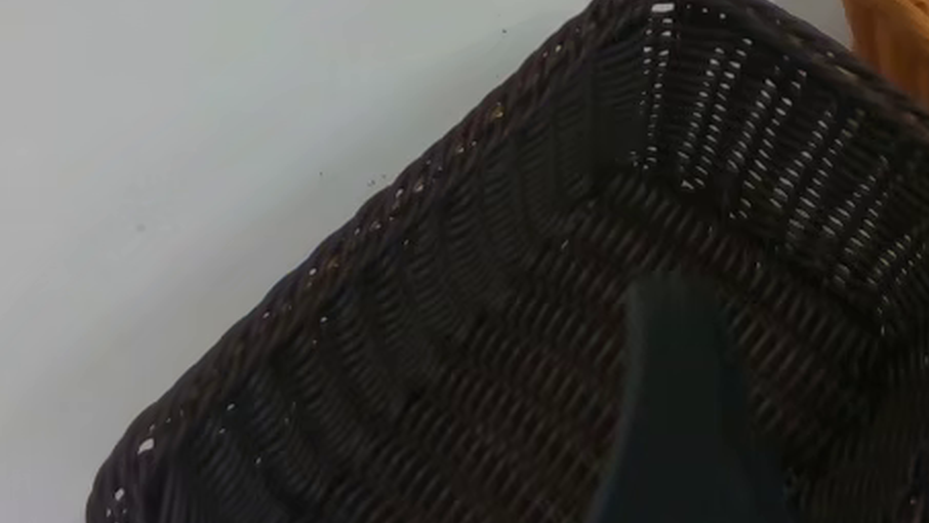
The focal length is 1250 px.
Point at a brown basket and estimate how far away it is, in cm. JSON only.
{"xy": [413, 403], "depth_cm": 48.5}
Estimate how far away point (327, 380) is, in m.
0.443
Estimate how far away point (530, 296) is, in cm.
51.1
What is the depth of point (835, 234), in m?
0.503
